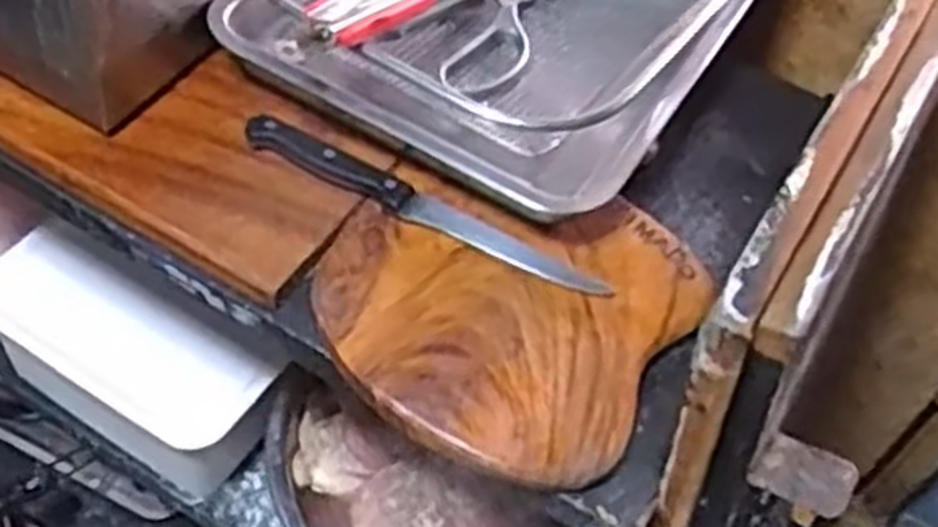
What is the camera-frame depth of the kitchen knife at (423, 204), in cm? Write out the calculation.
Opposite edges: (246, 123), (604, 297)
Actual span parallel to the image plane ≈ 24.7 cm
Span in pixels = √((604 - 246)² + (297 - 123)²) = 398 px
Focal length ≈ 1090 px
Depth = focal length × actual span / span in pixels = 1090 × 24.7 / 398 = 67.6 cm
